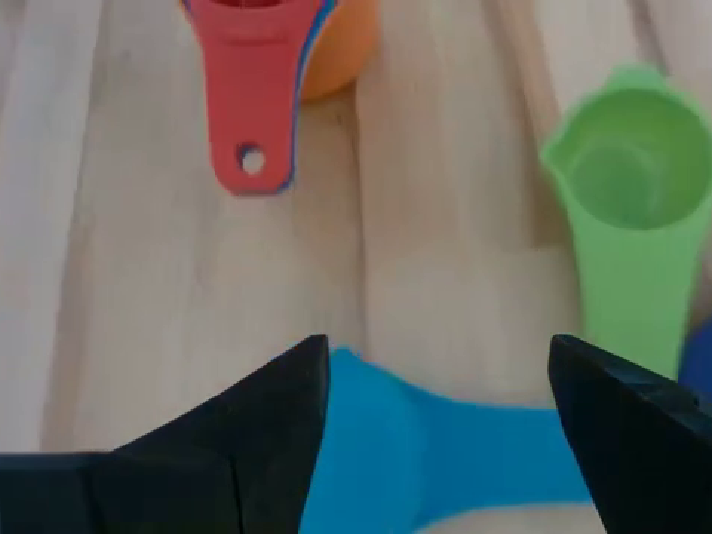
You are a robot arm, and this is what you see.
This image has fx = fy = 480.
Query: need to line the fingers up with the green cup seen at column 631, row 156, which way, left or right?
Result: Right.
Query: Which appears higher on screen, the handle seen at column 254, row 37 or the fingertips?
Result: The handle seen at column 254, row 37.
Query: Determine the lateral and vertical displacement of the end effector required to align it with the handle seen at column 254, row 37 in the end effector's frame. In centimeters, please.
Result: 6.4 centimeters left / 7.4 centimeters up.
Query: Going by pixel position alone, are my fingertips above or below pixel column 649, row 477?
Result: Above.
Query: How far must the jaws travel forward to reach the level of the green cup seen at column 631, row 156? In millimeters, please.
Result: 102 millimeters.
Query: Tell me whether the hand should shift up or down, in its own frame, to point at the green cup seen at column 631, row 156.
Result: Up.
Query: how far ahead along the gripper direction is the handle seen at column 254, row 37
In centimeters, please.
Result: 9.6 centimeters.
